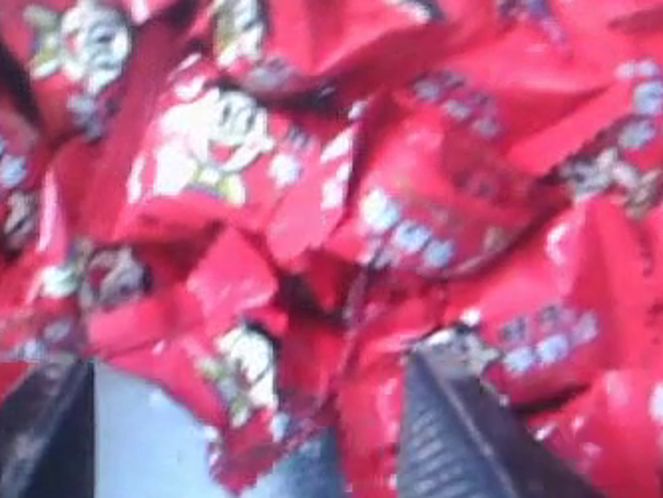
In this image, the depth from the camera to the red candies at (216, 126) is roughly 0.126 m.
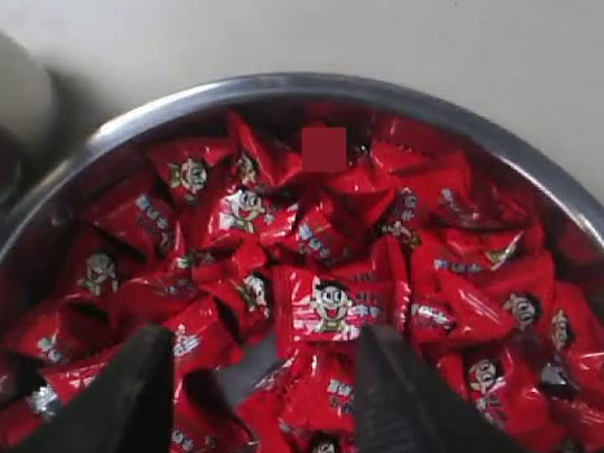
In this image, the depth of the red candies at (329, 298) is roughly 0.198 m.
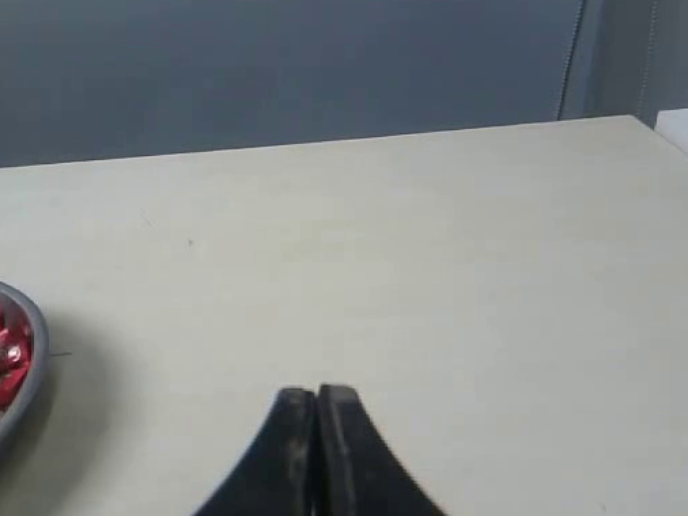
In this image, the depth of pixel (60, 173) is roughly 0.652 m.
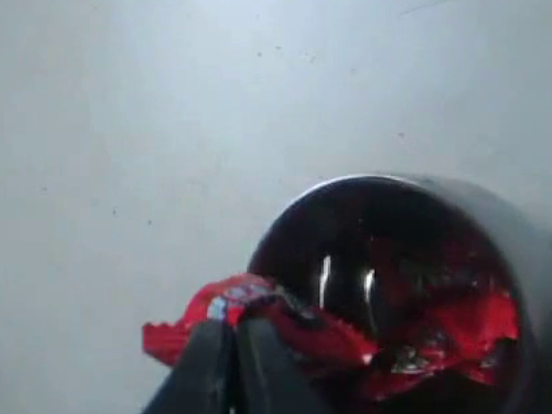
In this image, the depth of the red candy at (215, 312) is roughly 0.120 m.
